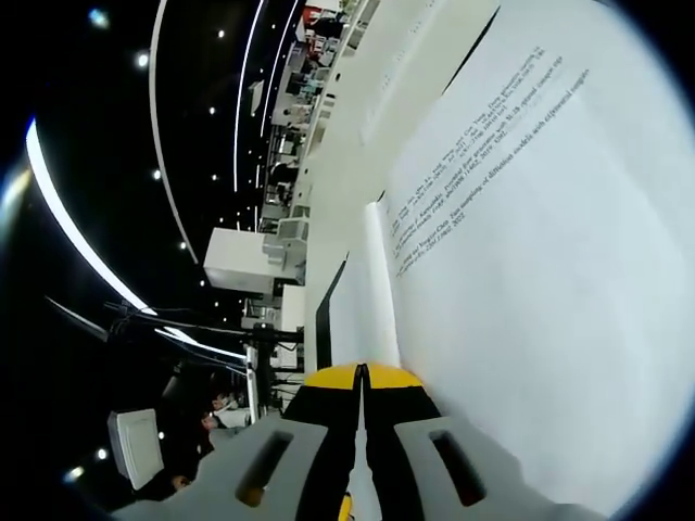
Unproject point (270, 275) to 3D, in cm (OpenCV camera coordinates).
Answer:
(-155.0, 17.9, 393.6)

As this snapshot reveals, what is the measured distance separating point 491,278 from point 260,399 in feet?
1.781

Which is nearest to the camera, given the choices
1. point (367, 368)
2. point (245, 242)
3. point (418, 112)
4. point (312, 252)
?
point (367, 368)

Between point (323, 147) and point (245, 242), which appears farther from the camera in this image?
point (245, 242)

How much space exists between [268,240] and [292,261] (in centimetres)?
54.4

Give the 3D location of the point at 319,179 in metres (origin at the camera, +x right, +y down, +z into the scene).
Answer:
(-0.112, -0.259, 0.654)

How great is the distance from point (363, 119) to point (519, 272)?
311 millimetres

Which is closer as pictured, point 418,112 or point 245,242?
point 418,112

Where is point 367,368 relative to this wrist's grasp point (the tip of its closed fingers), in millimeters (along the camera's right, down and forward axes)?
(1, -9, -16)

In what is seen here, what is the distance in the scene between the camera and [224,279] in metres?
4.059

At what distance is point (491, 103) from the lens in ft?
0.210

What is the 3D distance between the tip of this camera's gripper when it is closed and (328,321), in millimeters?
190

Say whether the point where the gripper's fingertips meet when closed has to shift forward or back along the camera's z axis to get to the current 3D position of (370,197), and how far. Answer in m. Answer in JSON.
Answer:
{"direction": "forward", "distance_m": 0.089}

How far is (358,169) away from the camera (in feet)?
0.867

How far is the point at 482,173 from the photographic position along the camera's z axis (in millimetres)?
71

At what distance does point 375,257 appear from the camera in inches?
5.98

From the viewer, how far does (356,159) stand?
0.932ft

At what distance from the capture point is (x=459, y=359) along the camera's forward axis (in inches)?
2.80

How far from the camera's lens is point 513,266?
0.188ft

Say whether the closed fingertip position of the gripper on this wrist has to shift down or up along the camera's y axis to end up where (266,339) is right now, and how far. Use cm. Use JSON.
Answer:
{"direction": "down", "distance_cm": 13.7}

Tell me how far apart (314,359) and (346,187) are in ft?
0.992

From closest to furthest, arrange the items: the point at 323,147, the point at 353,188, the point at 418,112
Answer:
the point at 418,112 → the point at 353,188 → the point at 323,147

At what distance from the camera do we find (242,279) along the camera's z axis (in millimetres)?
4050

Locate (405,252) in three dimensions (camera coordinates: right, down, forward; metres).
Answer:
(0.025, -0.007, 0.117)

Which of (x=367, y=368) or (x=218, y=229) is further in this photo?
(x=218, y=229)

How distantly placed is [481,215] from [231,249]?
15.305ft

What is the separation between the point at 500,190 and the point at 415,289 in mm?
59
